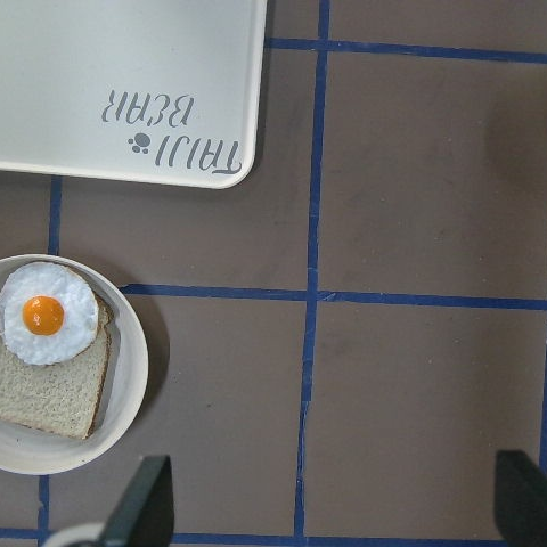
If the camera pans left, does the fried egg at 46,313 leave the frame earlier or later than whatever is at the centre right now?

later

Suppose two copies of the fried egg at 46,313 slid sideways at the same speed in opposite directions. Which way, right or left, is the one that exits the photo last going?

right

